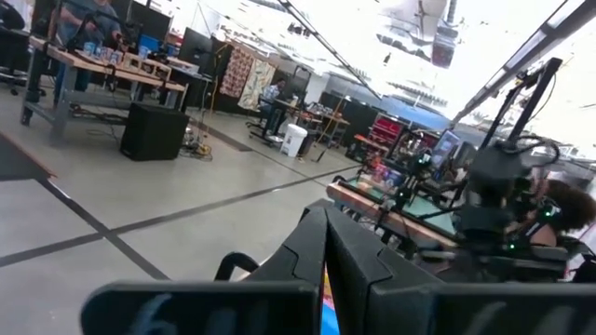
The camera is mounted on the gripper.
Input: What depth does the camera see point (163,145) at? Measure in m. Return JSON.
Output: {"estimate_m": 3.53}
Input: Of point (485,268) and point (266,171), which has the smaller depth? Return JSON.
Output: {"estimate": "point (485,268)"}
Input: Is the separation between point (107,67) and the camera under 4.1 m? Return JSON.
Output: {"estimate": true}
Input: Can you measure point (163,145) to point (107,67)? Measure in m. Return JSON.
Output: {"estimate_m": 0.97}
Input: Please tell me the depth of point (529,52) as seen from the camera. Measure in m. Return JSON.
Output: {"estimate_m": 2.63}
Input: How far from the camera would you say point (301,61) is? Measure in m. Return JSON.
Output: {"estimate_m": 5.70}
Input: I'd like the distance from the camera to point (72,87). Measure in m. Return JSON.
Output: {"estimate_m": 3.10}
